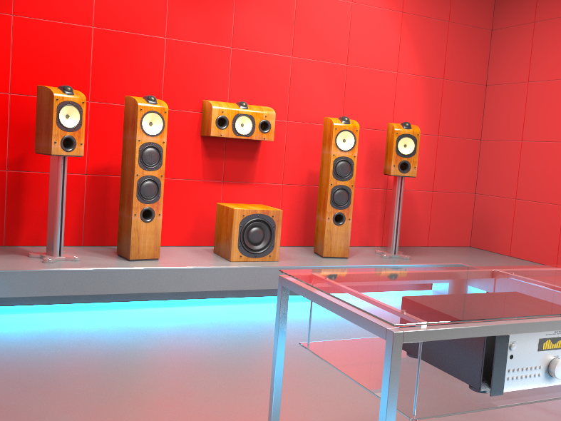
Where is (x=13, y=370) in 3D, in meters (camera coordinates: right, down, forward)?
(-1.14, 0.68, 2.72)

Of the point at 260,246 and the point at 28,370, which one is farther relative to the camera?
the point at 260,246

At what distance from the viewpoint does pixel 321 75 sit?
5055mm

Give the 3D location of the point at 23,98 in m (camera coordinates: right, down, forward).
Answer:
(-1.68, -0.73, 4.15)

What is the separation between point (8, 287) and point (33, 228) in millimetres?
840

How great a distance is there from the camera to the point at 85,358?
2930mm

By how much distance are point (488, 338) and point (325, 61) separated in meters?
3.89

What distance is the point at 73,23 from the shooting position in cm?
423

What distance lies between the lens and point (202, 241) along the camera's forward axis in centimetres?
479

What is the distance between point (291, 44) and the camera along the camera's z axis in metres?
4.91

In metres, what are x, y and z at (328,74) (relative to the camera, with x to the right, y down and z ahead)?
(0.39, -1.09, 5.08)

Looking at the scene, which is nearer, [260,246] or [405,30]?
[260,246]

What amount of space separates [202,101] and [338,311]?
3.44 meters

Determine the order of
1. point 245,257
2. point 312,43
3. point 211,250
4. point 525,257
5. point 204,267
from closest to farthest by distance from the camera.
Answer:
1. point 204,267
2. point 245,257
3. point 211,250
4. point 312,43
5. point 525,257

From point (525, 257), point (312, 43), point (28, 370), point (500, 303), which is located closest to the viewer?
point (500, 303)

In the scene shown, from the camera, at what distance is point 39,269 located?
357cm

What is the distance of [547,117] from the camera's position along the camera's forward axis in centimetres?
514

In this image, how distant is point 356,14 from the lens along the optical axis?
16.8ft

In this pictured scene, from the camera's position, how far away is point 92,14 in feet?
14.0

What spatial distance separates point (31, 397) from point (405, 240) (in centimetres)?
379

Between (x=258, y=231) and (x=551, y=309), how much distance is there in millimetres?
2908

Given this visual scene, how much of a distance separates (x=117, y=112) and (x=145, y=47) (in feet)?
1.64

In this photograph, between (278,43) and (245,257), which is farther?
(278,43)
